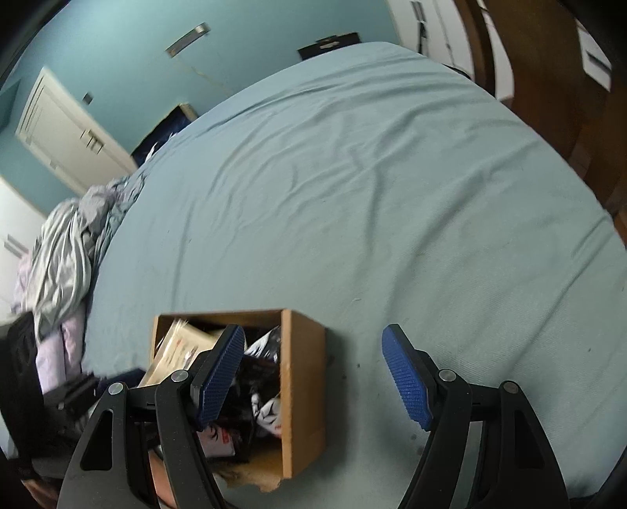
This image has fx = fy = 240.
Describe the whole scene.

A wide surface covered in a blue-grey sheet fills most of the view, with an open tan box of mixed items resting on it near the bottom. Black gripper fingers with blue pads reach in from the bottom edge. Behind are rumpled fabrics on the left, a blue wall with a white door, and dark brown wooden furniture at the upper right.

For this photo, is the spot at column 353, row 219 or the spot at column 282, row 364 closer to the camera? Tell me briefly.

The spot at column 282, row 364, it seems.

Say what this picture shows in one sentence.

A gripper with blue-padded fingers is held over a sheet-covered surface, close to an open box filled with assorted items.

What depth does the camera see the point located at column 176, row 349 at? Tell me briefly.

Approximately 18.1 cm.

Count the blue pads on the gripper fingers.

Two blue pads.

The point located at column 176, row 349 is how far from the spot at column 282, row 364? Tell me briefly.

They're about 10.2 cm apart.

Work out how far the spot at column 493, row 350 is from the camera's viewpoint. Tell me briefly.

Looks like 15.5 cm.

